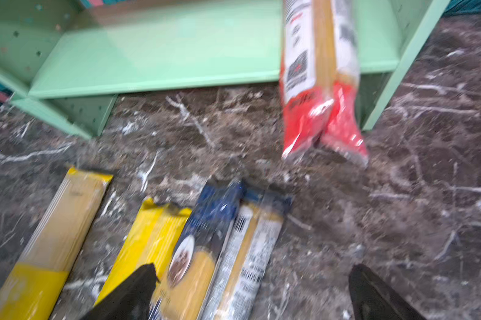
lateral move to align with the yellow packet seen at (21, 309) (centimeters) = 29.5 to the left
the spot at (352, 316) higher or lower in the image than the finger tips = lower
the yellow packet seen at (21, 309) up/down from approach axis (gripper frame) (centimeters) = 19.4 down
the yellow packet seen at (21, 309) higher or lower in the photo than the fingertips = lower
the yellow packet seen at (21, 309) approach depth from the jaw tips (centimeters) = 9.4
